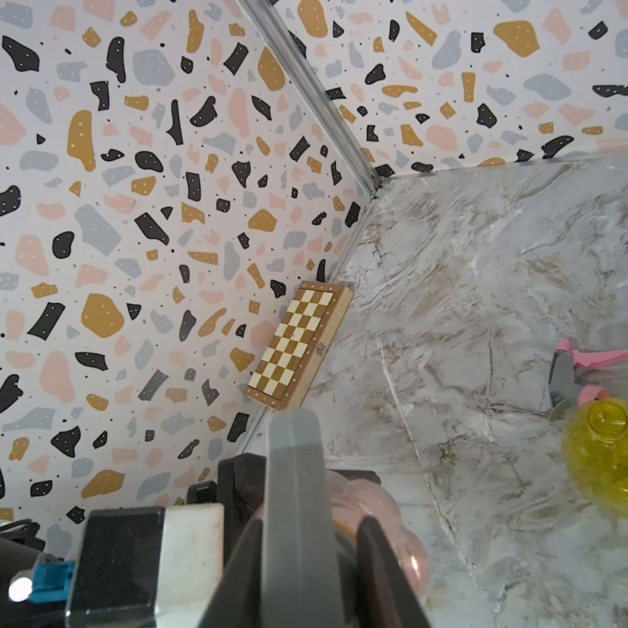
The three-part move needed to put the fingertips on the grey spray nozzle seen at (297, 495) is 0.4 cm left, 1.9 cm up and 0.4 cm back.
The depth of the pink trigger seen at (564, 378) is 44.2 cm.
The yellow bottle seen at (624, 465) appears at a camera distance of 30.6 cm.
The horizontal offset in the image from the tool tip to the yellow bottle seen at (624, 465) is 23.7 cm right.
